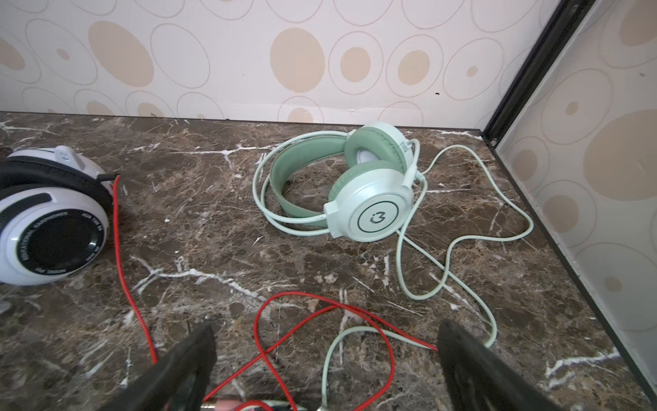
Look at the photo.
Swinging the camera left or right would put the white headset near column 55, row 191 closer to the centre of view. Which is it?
Left
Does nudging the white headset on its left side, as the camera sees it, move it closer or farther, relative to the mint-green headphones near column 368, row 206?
Closer
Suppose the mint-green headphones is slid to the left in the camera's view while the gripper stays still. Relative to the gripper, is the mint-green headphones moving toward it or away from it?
Toward it
